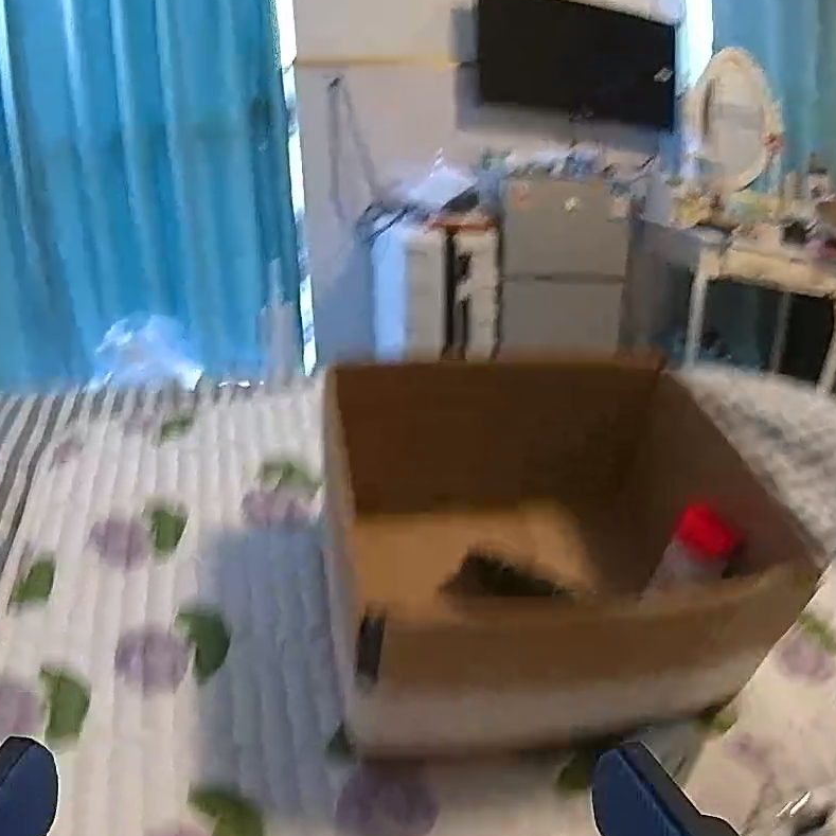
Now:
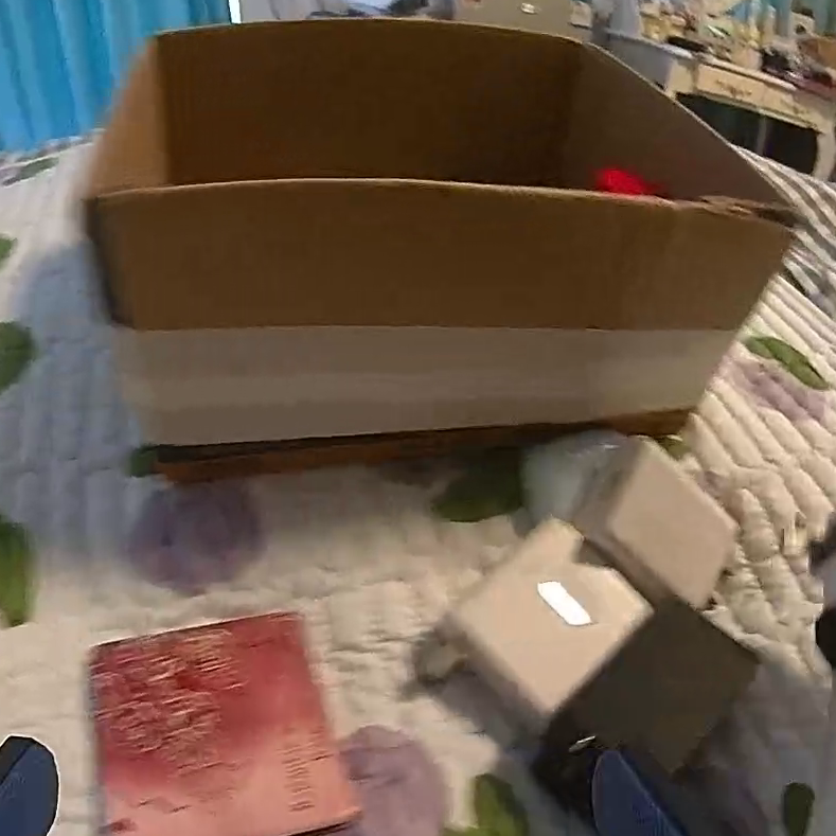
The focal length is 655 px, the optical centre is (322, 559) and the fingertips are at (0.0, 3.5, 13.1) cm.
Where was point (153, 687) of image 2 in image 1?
out of view
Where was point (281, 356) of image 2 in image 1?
[475, 709]
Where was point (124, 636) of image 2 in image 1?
out of view
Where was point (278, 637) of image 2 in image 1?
out of view
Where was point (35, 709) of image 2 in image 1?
out of view
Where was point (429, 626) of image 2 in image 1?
out of view
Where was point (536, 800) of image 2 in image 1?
out of view
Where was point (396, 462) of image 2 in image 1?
[529, 751]
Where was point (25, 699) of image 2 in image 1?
out of view
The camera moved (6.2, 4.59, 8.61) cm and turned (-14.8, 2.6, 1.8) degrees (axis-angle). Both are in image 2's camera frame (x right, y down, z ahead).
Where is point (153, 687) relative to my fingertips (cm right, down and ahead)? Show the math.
Same point in image 1: out of view, so can't triangulate
Depth ≈ 18.6 cm
Right of the camera ≈ -5.0 cm
Down from the camera ≈ 3.8 cm
From the fingertips = (right, down, depth) - fingertips = (-5.0, 3.8, 18.6) - (0.0, 3.5, 13.1) = (-5.0, 0.3, 5.5) cm
Is that point where the fingertips would close? no
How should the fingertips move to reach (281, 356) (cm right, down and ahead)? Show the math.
Same point in image 1: (475, 709)
Lens distortion: too large to triangulate
Depth ≈ 17.5 cm
Right of the camera ≈ -1.1 cm
Down from the camera ≈ -5.6 cm
From the fingertips = (right, down, depth) - fingertips = (-1.1, -5.6, 17.5) - (0.0, 3.5, 13.1) = (-1.1, -9.1, 4.4) cm
Is that point where the fingertips would close? no
